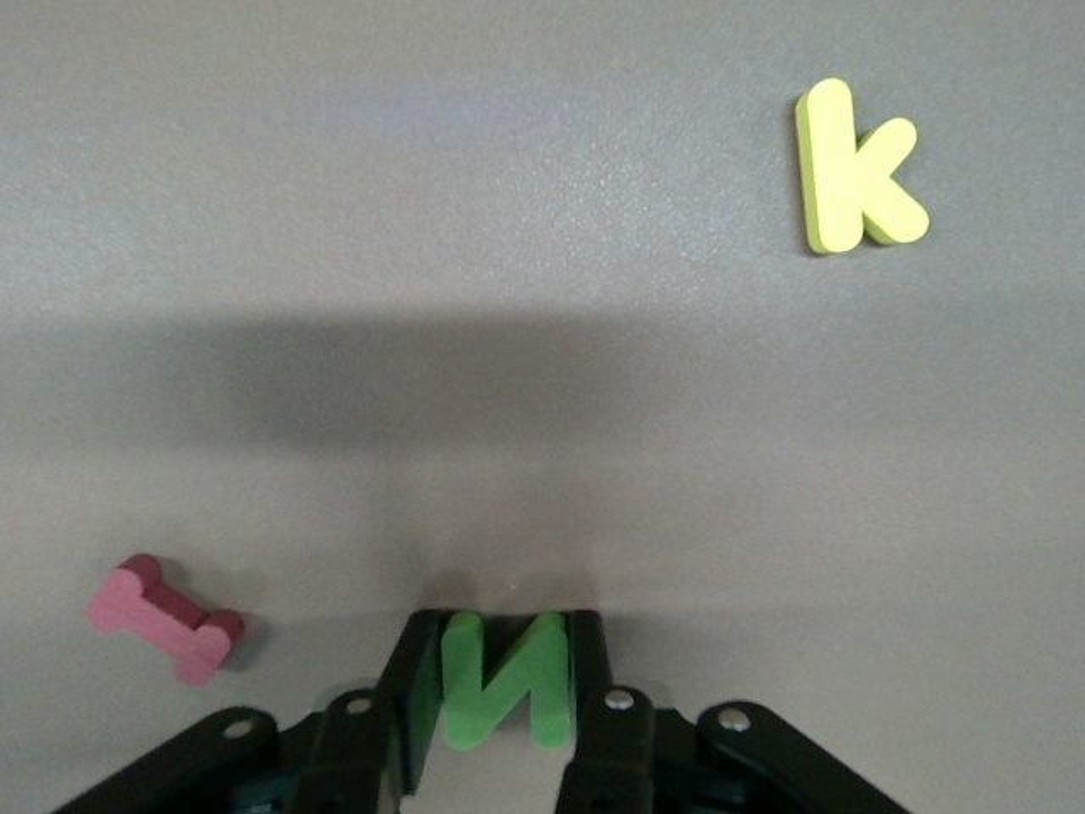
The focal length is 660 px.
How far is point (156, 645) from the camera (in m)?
0.149
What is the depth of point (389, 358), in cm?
14.4
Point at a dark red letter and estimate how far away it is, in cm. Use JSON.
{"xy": [166, 618], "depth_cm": 14.8}
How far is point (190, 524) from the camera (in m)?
0.151
